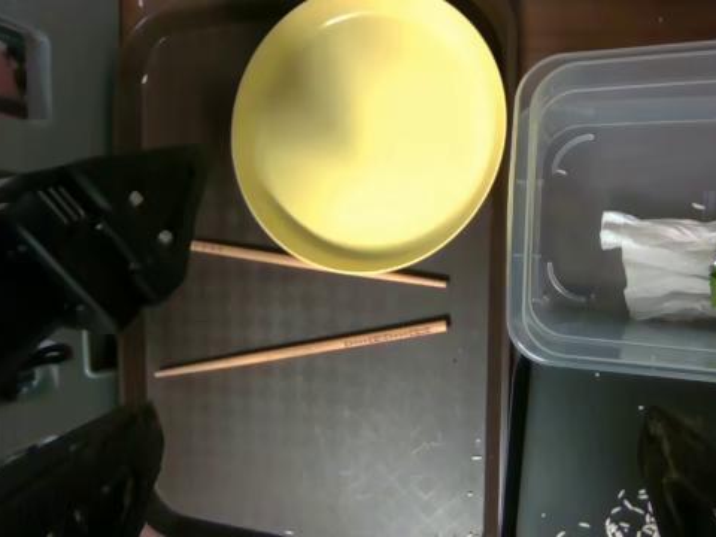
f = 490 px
Could you estimate how much farther the spot at (291,293) is from the camera than the spot at (66,266) in centimeters?
About 16.4 centimeters.
Using depth, how far is the spot at (407,148) from the spot at (239,220) in centimeters?
About 13.9 centimeters.
Now determine: the spot at (612,451) or the spot at (243,491), which is farther from the camera?
The spot at (243,491).
